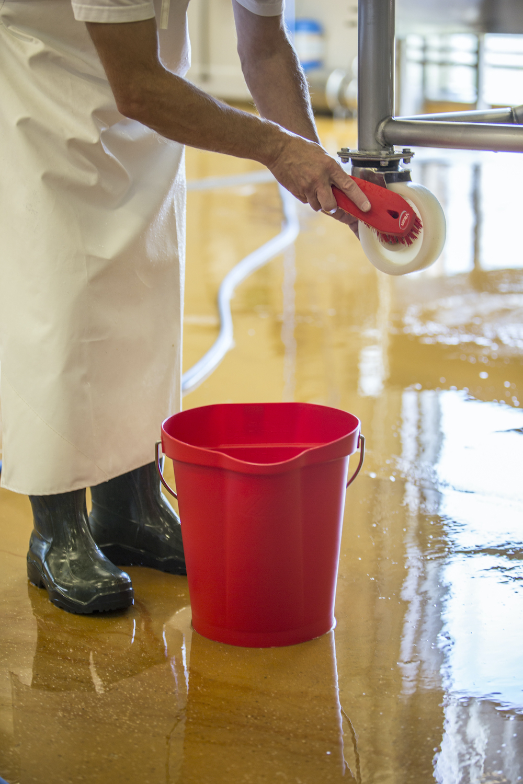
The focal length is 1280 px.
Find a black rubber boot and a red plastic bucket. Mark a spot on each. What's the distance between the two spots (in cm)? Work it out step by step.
Black rubber boot: pixel (73, 557), depth ≈ 203.5 cm
Red plastic bucket: pixel (260, 516), depth ≈ 183.4 cm
Offset in the image plane ≈ 31.0 cm
Depth offset = 203.5 - 183.4 = 20.1 cm
Total distance = √(offset in the image plane² + depth offset²) = √(31.0² + 20.1²) = 36.9 cm
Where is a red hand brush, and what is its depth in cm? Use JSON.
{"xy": [383, 212], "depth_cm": 192.0}
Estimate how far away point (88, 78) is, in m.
1.93
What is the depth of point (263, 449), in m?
2.07
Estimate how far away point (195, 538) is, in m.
1.90
